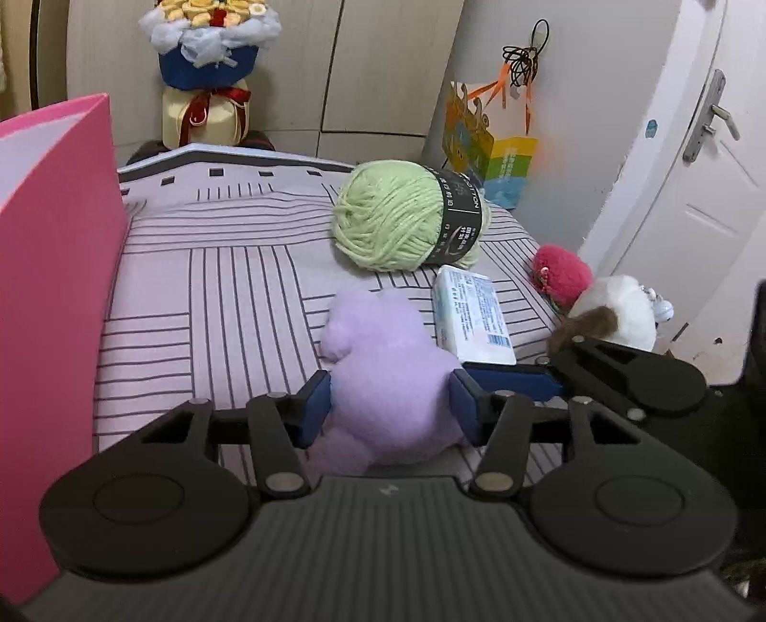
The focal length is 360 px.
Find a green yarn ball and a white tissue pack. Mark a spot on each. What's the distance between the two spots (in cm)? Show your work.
Green yarn ball: pixel (389, 206), depth ≈ 21.1 cm
White tissue pack: pixel (472, 331), depth ≈ 21.0 cm
Offset across the image ≈ 9.0 cm
Depth offset = 21.1 − 21.0 = 0.1 cm
Distance = √(offset across the image² + depth offset²) = √(9.0² + 0.1²) = 9.0 cm
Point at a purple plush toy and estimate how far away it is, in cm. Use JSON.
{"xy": [389, 376], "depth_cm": 14.7}
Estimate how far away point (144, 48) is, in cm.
53.0
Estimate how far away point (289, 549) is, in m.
0.041
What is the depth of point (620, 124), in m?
0.468
